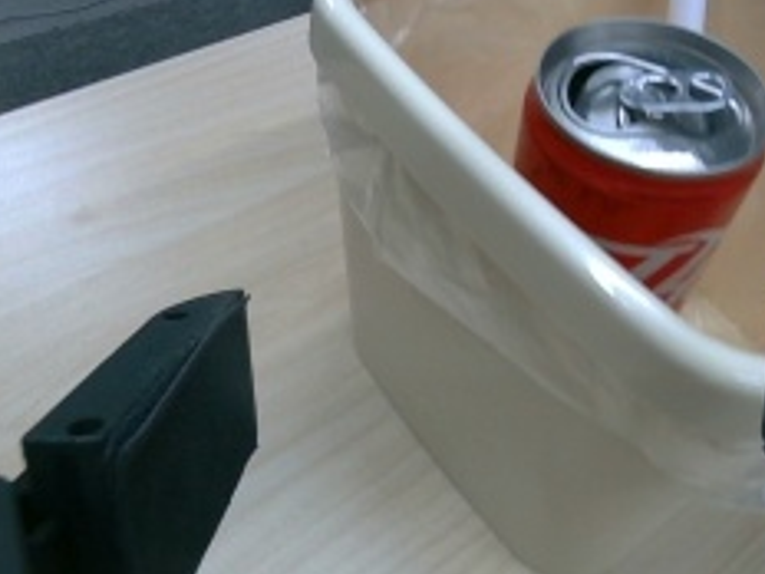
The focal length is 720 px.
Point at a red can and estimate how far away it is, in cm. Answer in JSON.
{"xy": [651, 107], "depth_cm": 15.8}
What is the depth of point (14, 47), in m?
1.356
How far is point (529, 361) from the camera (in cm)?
16.3
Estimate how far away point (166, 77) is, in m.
0.378
